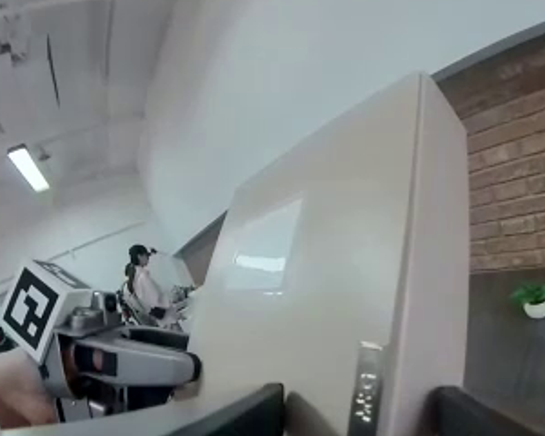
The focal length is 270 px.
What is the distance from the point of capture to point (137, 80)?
2881 millimetres

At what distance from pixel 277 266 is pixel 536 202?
34.89 inches

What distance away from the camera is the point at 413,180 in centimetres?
9.6

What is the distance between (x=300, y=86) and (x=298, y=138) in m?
0.223

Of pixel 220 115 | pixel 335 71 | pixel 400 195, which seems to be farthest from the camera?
pixel 220 115

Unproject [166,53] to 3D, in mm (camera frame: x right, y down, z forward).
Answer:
(-1003, -1453, 2363)

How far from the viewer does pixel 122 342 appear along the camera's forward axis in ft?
0.713

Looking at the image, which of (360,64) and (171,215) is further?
(171,215)

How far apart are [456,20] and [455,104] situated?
0.272m

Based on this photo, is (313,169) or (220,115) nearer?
(313,169)

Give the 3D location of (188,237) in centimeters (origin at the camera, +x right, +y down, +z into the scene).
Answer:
(-100.4, 21.2, 333.1)

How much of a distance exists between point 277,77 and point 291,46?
0.164 meters

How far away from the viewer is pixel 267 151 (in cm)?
144.6

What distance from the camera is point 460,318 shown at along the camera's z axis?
0.082 m

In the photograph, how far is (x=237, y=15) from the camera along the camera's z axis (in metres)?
1.354

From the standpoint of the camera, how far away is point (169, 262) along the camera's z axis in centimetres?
464.8

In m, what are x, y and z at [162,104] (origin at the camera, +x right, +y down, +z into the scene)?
(-1.125, -1.126, 2.750)

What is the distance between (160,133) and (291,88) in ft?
7.513

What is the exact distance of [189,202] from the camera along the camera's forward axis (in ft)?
9.314

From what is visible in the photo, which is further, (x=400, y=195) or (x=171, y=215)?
(x=171, y=215)

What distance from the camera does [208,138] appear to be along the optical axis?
202.4cm

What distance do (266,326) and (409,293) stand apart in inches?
2.83

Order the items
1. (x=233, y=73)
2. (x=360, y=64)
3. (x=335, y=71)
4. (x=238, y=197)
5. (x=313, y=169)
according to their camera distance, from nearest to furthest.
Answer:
(x=313, y=169) < (x=238, y=197) < (x=360, y=64) < (x=335, y=71) < (x=233, y=73)
